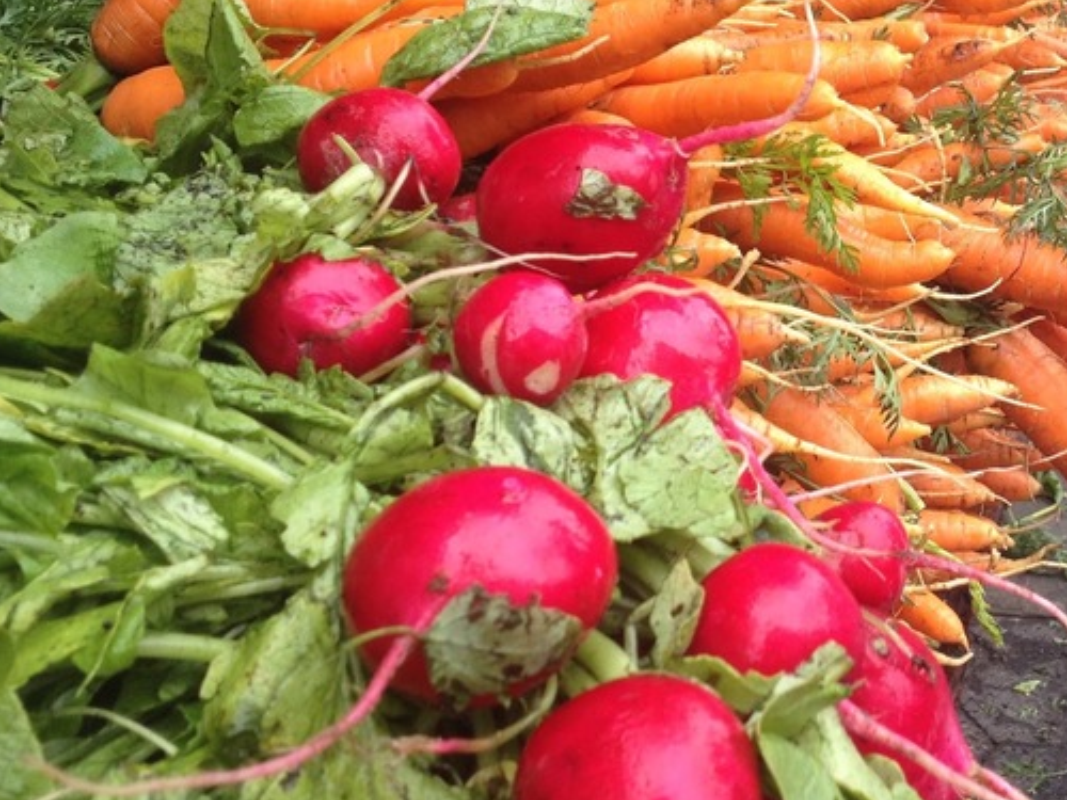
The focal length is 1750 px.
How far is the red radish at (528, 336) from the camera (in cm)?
34.1
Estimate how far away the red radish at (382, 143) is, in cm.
40.4
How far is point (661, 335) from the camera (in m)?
0.370
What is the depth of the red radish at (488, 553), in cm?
28.5
